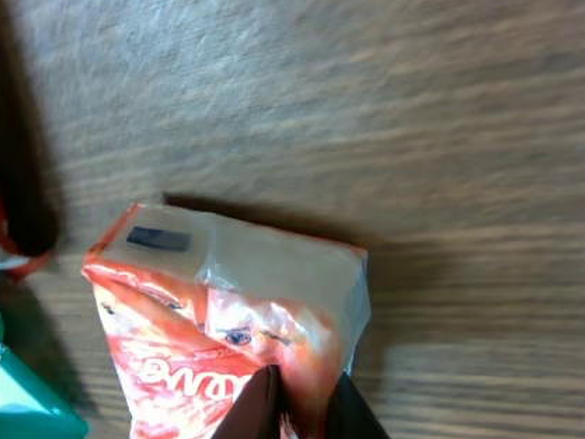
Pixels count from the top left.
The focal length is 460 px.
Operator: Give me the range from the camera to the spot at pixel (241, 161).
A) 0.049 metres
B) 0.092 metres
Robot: B)
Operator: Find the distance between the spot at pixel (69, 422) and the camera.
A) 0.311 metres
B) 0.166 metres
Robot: B)
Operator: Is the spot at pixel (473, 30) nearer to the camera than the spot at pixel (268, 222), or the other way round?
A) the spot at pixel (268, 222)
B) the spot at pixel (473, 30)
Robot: B)
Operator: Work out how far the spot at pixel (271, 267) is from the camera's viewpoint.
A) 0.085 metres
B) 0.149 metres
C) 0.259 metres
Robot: A)
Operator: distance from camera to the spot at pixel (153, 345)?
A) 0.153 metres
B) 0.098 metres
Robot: B)
